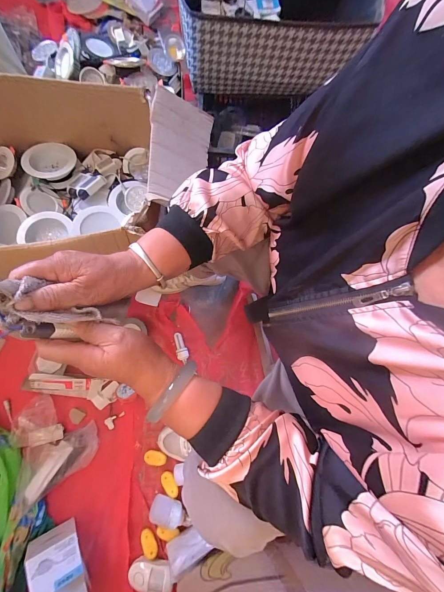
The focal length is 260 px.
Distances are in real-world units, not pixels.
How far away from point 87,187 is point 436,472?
2.654 ft

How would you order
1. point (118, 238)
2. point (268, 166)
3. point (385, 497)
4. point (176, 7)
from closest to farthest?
point (385, 497) → point (268, 166) → point (118, 238) → point (176, 7)

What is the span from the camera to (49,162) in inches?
27.33

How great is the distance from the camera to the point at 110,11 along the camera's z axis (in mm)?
1103

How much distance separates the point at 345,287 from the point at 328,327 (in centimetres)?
3.9

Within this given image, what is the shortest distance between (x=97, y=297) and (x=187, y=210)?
0.465 ft

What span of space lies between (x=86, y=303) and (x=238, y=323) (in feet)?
2.007

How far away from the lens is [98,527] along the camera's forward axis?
0.659 m

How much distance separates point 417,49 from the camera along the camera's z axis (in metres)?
0.154

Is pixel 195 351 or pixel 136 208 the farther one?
pixel 195 351

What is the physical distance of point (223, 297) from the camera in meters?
0.827

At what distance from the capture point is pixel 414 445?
0.190 m

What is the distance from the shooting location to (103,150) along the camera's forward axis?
747mm

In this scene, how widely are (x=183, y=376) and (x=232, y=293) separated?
569mm

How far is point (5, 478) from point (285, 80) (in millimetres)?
1202

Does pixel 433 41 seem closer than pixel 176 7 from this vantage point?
Yes

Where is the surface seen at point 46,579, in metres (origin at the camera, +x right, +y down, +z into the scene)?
(-0.364, 0.583, 0.524)

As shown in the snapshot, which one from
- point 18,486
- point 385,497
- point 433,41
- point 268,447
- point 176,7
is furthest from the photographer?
point 176,7

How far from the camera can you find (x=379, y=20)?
23.02 inches

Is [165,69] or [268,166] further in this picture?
[165,69]

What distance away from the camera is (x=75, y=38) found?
64.8 centimetres

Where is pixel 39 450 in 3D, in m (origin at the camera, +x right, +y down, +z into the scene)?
(-0.484, 0.404, 0.664)

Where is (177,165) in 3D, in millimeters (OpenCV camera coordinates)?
(-105, -292, 574)
